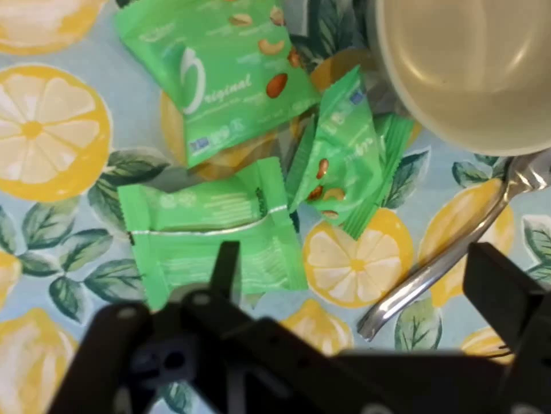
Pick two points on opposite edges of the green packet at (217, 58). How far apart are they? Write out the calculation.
Physical span ≈ 7.3 cm
Endpoints: (160, 85), (284, 28)
Apparent span = √((284 - 160)² + (85 - 28)²) = 136 px
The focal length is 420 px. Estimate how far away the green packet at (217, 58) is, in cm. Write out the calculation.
Depth = focal length × physical span / apparent span = 420 × 7.3 / 136 = 22.5 cm
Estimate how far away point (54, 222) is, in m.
0.250
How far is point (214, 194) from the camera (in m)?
0.235
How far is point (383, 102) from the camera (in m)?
0.258
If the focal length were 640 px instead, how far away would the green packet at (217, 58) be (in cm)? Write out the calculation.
Depth = focal length × physical span / apparent span = 640 × 7.3 / 136 = 34.4 cm
